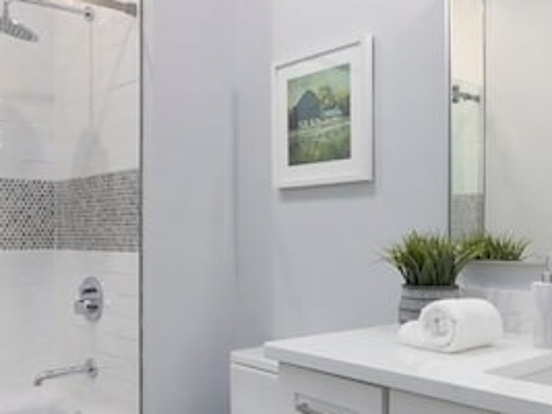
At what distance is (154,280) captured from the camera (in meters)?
2.20

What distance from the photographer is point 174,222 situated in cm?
227

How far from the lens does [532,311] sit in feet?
4.71

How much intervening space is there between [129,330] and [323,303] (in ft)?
2.38

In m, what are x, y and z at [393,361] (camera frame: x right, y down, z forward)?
(0.22, 0.28, 1.13)

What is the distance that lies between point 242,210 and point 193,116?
0.39 m

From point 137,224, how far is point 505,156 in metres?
1.29

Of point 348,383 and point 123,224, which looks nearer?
point 348,383

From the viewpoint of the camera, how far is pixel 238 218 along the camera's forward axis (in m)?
2.41

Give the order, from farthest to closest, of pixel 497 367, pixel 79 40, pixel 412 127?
pixel 79 40, pixel 412 127, pixel 497 367

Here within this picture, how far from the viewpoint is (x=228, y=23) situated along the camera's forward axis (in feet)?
8.06

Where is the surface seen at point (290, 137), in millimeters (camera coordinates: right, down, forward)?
(55, -233, 2158)

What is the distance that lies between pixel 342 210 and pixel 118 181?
889mm

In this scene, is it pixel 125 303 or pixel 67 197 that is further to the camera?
pixel 67 197

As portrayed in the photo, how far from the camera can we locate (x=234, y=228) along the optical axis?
7.95ft

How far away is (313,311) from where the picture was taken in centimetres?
207

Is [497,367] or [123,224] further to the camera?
[123,224]

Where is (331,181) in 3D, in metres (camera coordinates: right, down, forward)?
(0.18, -0.08, 1.98)

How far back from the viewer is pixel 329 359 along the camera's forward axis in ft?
3.83

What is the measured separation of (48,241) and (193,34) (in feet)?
3.77

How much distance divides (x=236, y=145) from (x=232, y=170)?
0.10m

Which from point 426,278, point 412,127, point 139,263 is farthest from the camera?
point 139,263

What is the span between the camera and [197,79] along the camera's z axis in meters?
2.36
